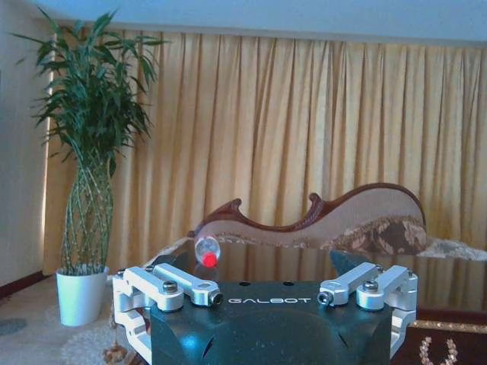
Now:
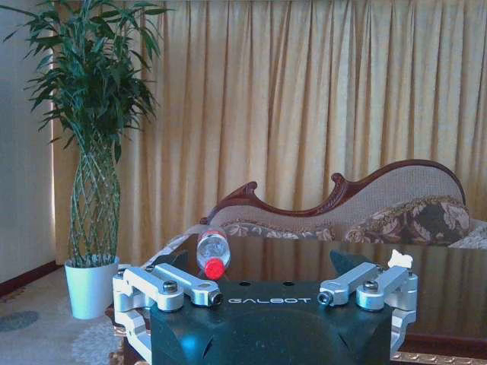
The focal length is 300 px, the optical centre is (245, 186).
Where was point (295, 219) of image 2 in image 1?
[275, 234]
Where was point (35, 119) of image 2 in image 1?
[32, 133]
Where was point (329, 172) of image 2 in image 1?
[308, 192]
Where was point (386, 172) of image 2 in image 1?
[357, 193]
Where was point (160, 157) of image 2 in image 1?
[150, 174]
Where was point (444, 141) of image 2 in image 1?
[409, 167]
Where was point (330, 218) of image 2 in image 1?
[307, 234]
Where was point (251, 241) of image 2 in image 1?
[236, 245]
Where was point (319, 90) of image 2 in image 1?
[299, 117]
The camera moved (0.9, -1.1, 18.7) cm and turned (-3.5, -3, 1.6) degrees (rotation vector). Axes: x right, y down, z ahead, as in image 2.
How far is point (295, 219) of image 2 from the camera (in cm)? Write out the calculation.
In image 1: (275, 234)
Lens distortion: small
Corrected for the turn = (275, 234) rotated by (3.5, 3, -1.6) degrees = (292, 215)
Disparity in y = 215 - 219 = -4 px, too small to triangulate
Depth ≈ 192.5 cm
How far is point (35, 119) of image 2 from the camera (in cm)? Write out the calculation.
In image 1: (32, 133)
Lens distortion: small
Corrected for the turn = (32, 133) rotated by (3.5, 3, -1.6) degrees = (51, 122)
Disparity in x = 51 - 35 = 16 px
Pixels from centre = 51 - 245 = -194 px
Depth = (focal length * move right - pixels from centre * move ahead) / disparity = (300 * 0.9 - (-194) * 18.7) / 16 = (270 - (-3627.8)) / 16 = 3897.8 / 16 = 243.6 cm
